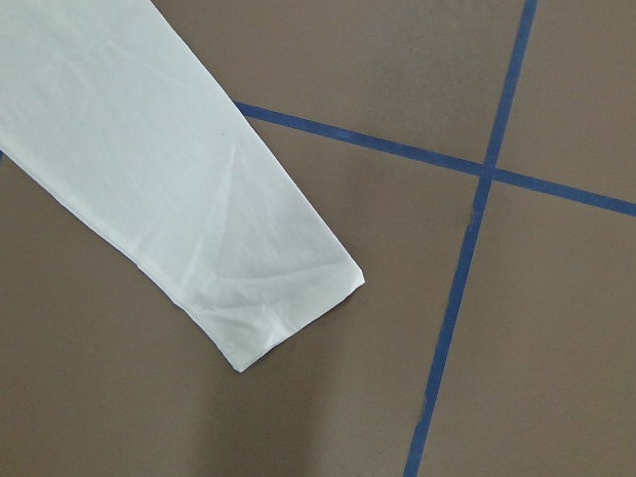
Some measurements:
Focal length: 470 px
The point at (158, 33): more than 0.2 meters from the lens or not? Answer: Yes
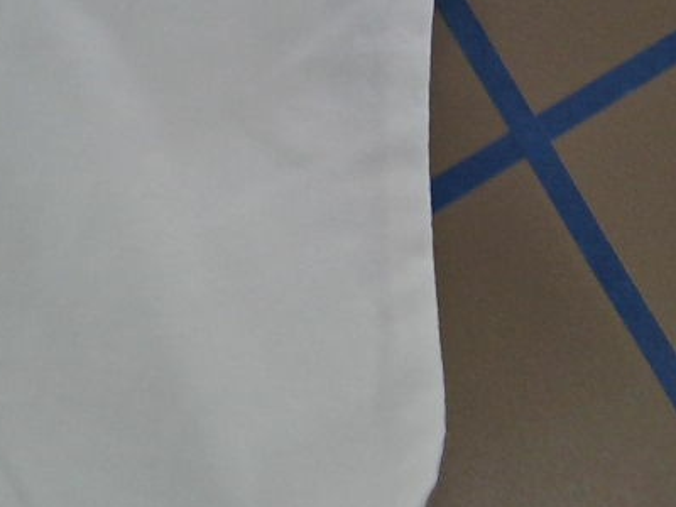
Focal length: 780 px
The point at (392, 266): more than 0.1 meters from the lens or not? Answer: Yes
